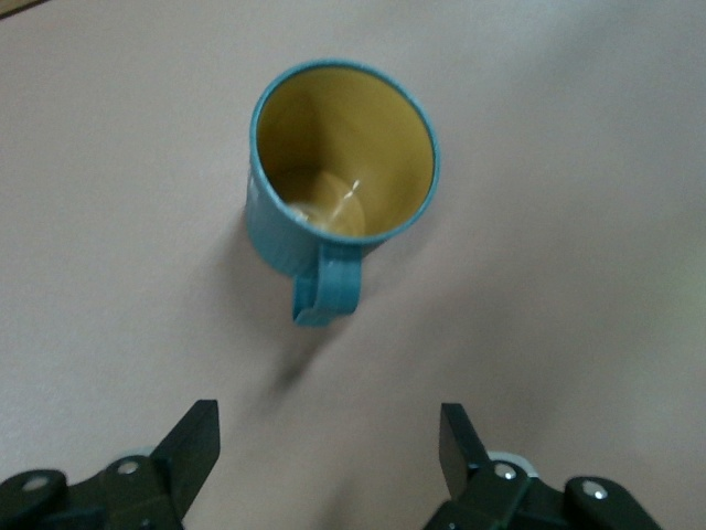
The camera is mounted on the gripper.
To be in line with the cup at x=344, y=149, the fingertips should slide 3 millimetres right.
To center the handle on the tool axis, the gripper moves 1 millimetre left and 51 millimetres up.
The forward distance from the fingertips along the gripper's pointing direction to the handle is 12 millimetres.
The fingertips would draw level with the cup after a forward move of 94 millimetres.
To point straight at the cup, the robot's hand shifts in its camera picture up.
